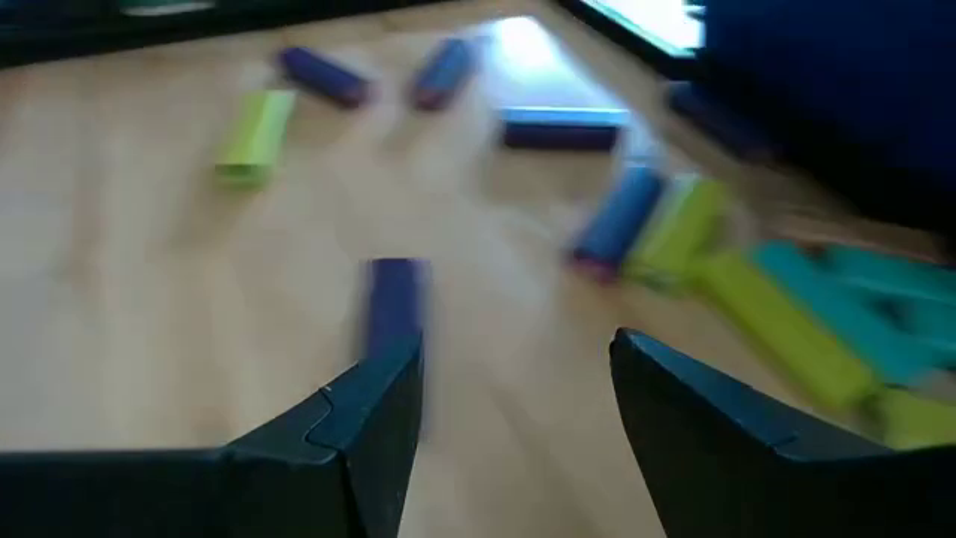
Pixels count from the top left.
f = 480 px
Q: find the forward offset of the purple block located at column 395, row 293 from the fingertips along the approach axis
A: 8.3 cm
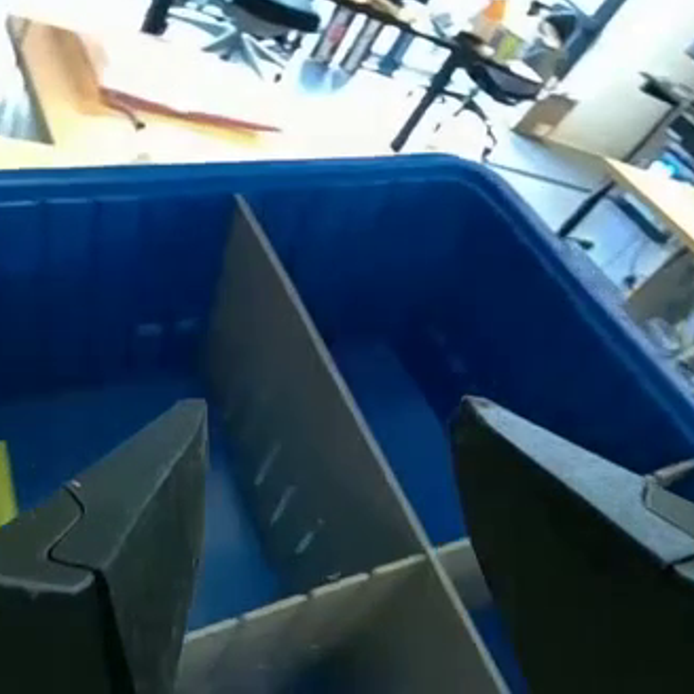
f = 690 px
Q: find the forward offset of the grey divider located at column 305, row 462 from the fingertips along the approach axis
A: 26.0 cm
